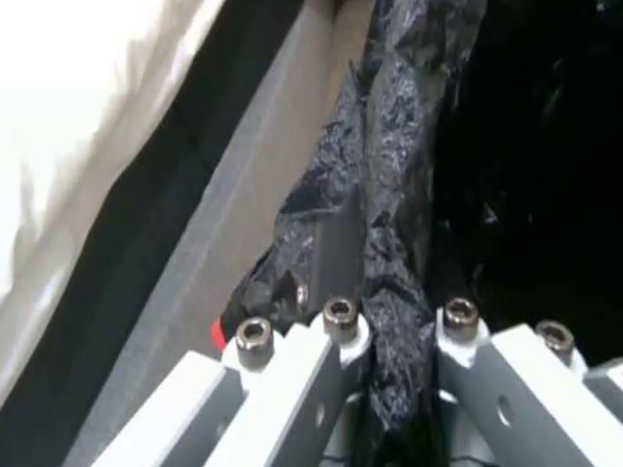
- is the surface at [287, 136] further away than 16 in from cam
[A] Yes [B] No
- [A] Yes
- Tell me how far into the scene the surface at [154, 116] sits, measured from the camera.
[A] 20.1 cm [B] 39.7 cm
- [B] 39.7 cm
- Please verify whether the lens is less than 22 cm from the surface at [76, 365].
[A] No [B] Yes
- [A] No
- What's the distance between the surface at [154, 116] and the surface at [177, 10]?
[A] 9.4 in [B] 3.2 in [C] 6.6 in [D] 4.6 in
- [B] 3.2 in
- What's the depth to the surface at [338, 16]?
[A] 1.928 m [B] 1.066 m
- [B] 1.066 m
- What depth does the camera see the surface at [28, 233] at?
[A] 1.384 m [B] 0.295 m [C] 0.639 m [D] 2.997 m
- [B] 0.295 m
